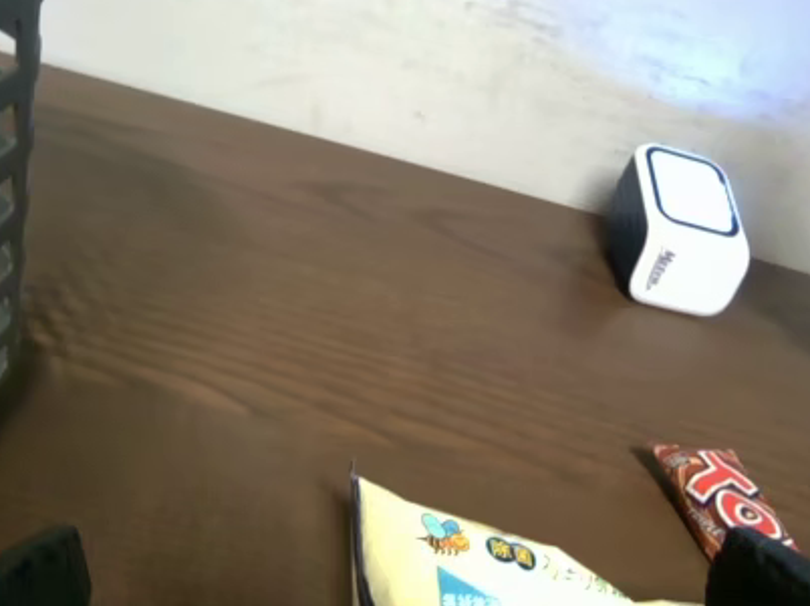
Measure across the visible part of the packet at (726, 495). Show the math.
True size ≈ 4.1 cm
Edges: (685, 523), (751, 480)
Size in pixels = √((751 − 685)² + (523 − 480)²) = 79 px
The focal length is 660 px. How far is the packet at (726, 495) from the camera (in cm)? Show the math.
Distance = focal length × true size ÷ size in pixels = 660 × 4.1 ÷ 79 = 34.3 cm
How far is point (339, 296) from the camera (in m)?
0.400
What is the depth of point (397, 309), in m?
0.408
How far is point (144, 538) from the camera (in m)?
0.246
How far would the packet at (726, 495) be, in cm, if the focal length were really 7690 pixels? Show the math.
Distance = focal length × true size ÷ size in pixels = 7690 × 4.1 ÷ 79 = 399.1 cm
